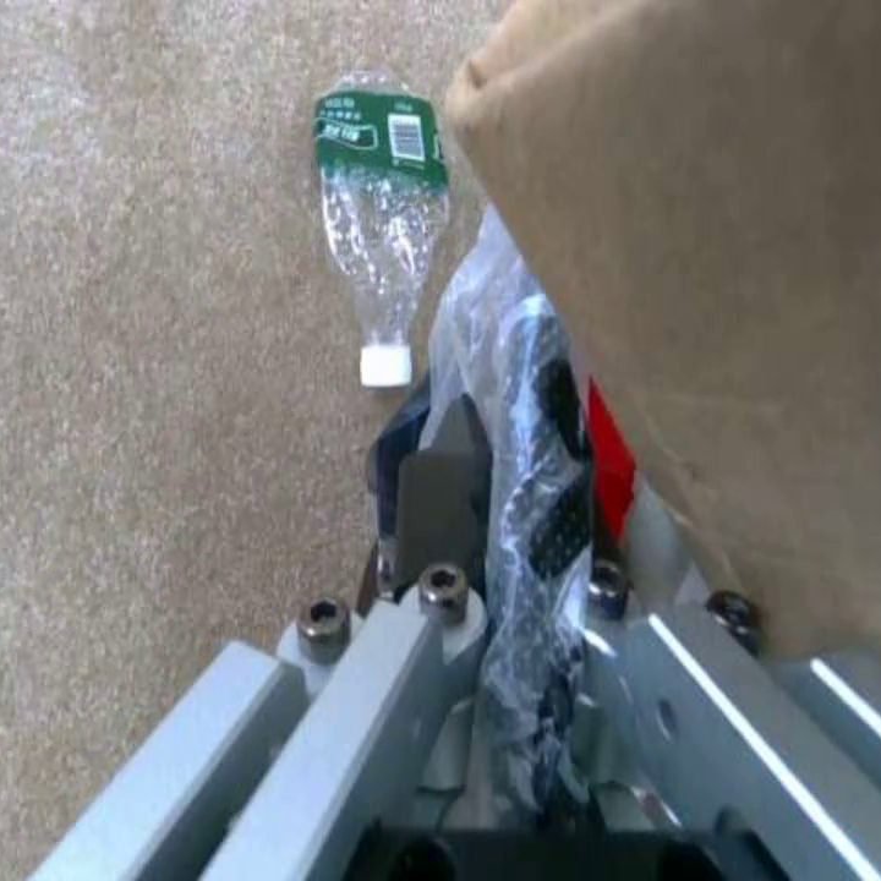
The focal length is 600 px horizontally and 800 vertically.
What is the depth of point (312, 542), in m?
0.363
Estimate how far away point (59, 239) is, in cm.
34.6
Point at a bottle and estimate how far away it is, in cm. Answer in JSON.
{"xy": [377, 142], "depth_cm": 38.2}
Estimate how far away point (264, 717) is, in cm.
8.0
